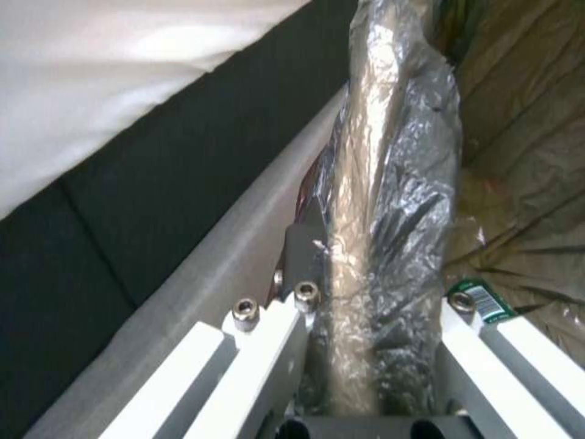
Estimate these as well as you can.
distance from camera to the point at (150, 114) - 9 in
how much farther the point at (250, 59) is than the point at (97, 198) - 3 in
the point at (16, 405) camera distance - 8 in
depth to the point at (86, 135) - 8 in
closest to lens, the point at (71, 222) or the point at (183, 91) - the point at (71, 222)
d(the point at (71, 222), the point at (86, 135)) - 2 in
